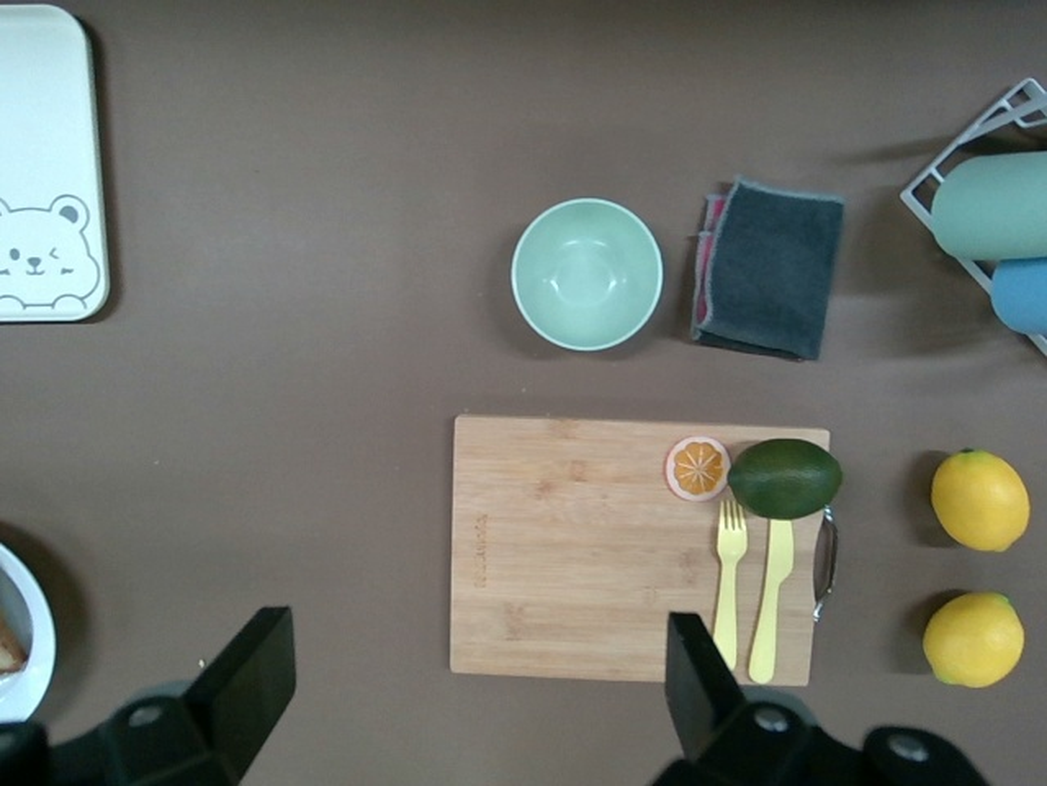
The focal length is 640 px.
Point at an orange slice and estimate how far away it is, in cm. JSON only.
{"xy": [699, 462], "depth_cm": 55.1}
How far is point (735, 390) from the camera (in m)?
0.56
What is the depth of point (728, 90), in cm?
54.0
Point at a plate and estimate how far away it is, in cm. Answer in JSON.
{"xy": [26, 613], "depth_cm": 58.3}
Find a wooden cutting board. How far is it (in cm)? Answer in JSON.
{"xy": [576, 549], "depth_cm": 56.6}
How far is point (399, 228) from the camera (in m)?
0.56
